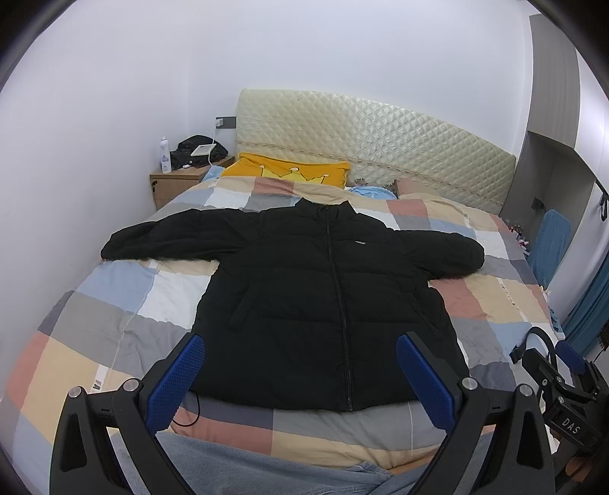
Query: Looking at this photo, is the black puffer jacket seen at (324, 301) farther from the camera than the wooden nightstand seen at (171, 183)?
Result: No
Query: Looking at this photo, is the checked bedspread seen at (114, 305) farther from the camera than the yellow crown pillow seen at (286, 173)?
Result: No
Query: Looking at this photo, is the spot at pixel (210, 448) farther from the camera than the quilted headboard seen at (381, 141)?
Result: No
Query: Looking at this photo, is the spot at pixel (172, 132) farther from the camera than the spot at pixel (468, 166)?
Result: Yes
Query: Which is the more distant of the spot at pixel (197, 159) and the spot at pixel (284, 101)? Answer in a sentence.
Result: In terms of distance to the camera, between the spot at pixel (197, 159) and the spot at pixel (284, 101) the larger belongs to the spot at pixel (197, 159).
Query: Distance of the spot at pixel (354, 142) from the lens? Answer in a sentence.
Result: The spot at pixel (354, 142) has a depth from the camera of 112.7 cm.
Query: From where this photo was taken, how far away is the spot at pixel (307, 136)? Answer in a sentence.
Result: The picture puts the spot at pixel (307, 136) at a depth of 115.6 cm.
